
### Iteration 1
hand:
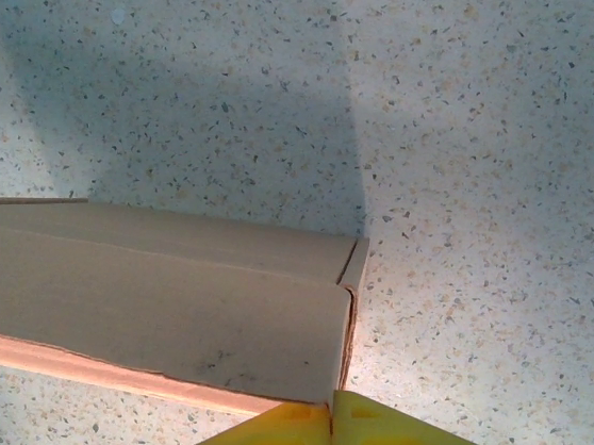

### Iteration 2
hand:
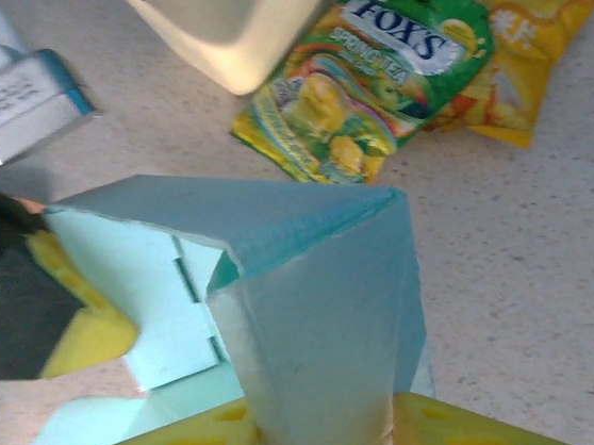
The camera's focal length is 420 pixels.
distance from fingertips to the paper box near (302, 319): 0.033 meters
